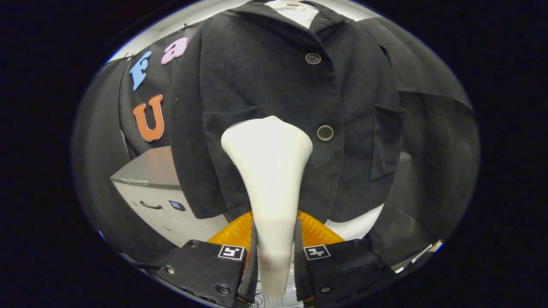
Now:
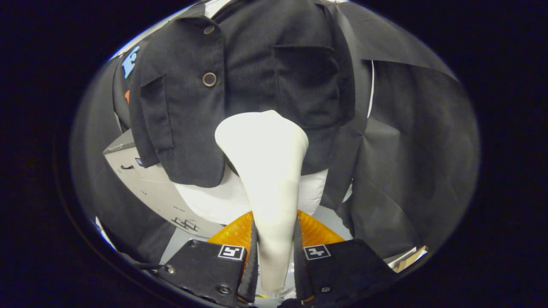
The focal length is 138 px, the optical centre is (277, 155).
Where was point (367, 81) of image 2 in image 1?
hidden
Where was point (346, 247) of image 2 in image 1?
on the gripper
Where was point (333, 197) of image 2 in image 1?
hidden
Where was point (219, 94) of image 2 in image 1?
[336, 149]
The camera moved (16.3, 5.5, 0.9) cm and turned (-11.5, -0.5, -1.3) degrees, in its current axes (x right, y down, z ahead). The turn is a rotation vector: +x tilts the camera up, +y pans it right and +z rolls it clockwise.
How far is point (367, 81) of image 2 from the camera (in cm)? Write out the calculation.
Same point in image 1: hidden, so can't triangulate
Depth by eye ≈ 51.4 cm
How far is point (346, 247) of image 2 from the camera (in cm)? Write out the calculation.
Same point in image 1: it moves with the camera, so can't triangulate
Depth by eye ≈ 5.9 cm
